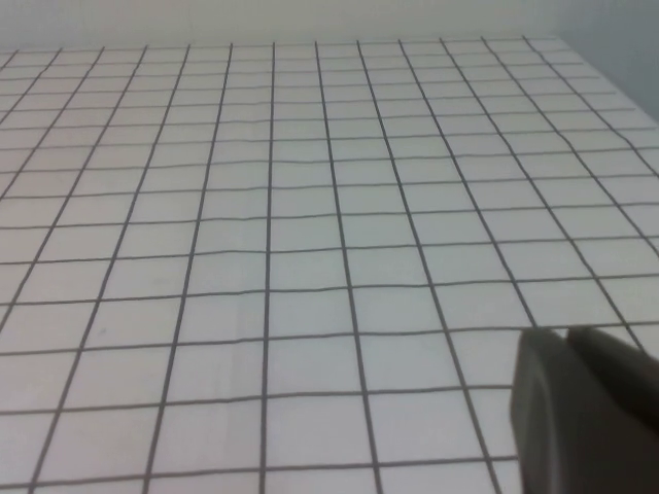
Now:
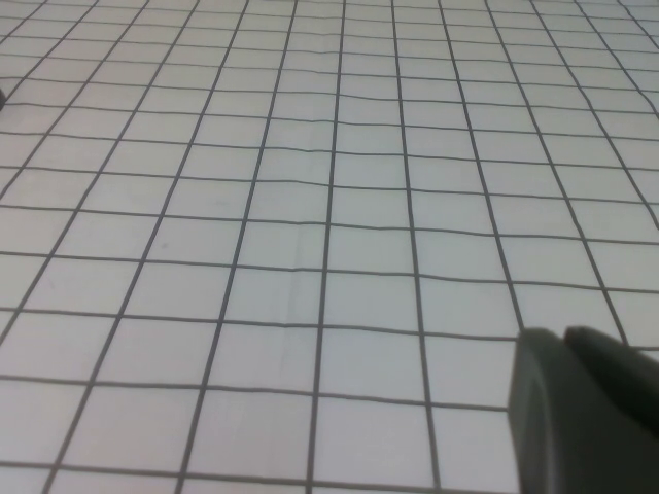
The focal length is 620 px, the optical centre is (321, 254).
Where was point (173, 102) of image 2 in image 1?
[108, 183]
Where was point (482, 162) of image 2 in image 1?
[412, 214]
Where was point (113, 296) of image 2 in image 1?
[51, 390]
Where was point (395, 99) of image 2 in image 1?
[327, 160]
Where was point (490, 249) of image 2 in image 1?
[426, 300]
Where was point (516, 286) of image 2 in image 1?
[453, 334]
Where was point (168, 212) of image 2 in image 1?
[105, 296]
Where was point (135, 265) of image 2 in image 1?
[73, 354]
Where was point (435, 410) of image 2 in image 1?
[382, 471]
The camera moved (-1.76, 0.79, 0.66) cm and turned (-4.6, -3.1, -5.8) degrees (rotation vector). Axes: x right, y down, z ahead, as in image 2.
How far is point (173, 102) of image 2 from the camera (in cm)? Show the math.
Same point in image 1: (108, 183)
Lens distortion: small
Corrected for the turn = (108, 183) rotated by (4.6, 3.1, 5.8) degrees = (153, 114)
Disparity in x = 153 - 173 = -20 px
Pixels from centre = 153 - 321 = -168 px
Depth = (focal length · move right - pixels from centre · move ahead) / disparity = (620 · (-1.76) - (-168) · 0.66) / (-20) = (-1091.2 - (-110.88)) / (-20) = -980.32 / (-20) = 49.0 cm
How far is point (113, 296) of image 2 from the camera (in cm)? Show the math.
Same point in image 1: (51, 390)
Lens distortion: small
Corrected for the turn = (51, 390) rotated by (4.6, 3.1, 5.8) degrees = (84, 311)
Disparity in x = 84 - 113 = -29 px
Pixels from centre = 84 - 321 = -237 px
Depth = (focal length · move right - pixels from centre · move ahead) / disparity = (620 · (-1.76) - (-237) · 0.66) / (-29) = (-1091.2 - (-156.42)) / (-29) = -934.78 / (-29) = 32.2 cm
